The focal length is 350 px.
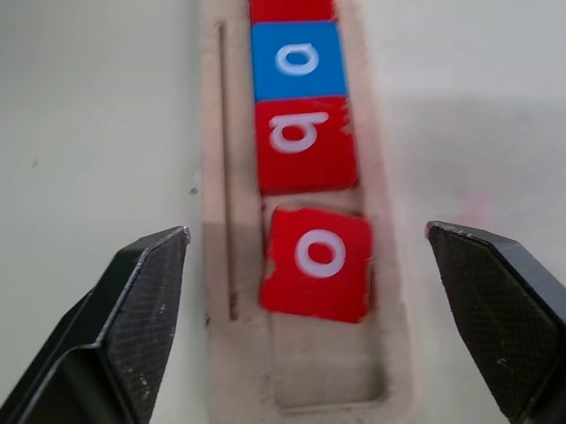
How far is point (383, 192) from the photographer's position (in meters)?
0.106

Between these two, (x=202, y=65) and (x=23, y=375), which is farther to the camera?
(x=202, y=65)

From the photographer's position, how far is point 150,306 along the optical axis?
0.231ft

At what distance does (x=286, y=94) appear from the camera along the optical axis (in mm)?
112

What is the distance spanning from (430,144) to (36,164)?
12.9 centimetres

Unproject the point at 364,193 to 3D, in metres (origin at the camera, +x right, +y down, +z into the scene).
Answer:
(0.026, -0.006, 0.107)

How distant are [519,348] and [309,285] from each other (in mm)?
49

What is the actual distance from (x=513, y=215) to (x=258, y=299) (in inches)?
3.22

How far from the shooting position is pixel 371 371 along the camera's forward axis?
3.65 inches

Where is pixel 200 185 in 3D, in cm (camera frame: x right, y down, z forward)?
(-2.5, -0.8, 11.1)

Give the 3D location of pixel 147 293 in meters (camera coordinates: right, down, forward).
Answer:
(-0.026, 0.016, 0.069)

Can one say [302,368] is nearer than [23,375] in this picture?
No

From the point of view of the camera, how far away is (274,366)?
0.306 ft

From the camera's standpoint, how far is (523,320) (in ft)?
0.203

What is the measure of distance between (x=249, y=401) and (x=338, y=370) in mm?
25

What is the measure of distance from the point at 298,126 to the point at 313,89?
0.048ft

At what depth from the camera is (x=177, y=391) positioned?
93 mm

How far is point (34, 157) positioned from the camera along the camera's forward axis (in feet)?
0.374

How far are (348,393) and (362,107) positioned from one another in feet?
0.282

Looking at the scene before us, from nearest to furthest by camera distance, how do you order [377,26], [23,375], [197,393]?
[23,375] → [197,393] → [377,26]

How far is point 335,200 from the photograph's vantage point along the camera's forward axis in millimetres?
106

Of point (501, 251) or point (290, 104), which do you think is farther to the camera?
point (290, 104)

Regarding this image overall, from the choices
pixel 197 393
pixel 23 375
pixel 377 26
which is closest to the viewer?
pixel 23 375
